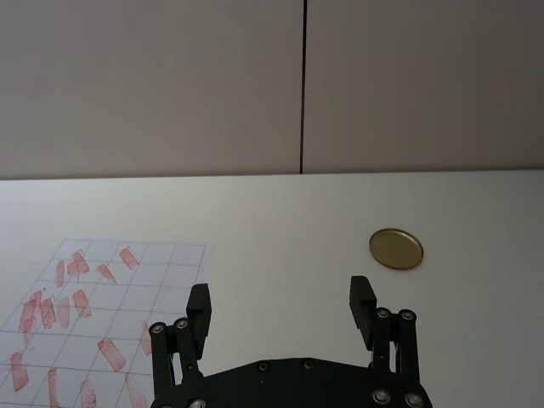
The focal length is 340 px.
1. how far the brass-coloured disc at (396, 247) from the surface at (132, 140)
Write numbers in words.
fifteen inches
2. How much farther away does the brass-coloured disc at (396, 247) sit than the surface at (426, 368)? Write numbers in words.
four inches
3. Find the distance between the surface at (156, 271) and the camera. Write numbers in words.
fifteen inches
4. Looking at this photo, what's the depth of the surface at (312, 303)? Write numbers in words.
fourteen inches
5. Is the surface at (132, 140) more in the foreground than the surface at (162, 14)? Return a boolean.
false
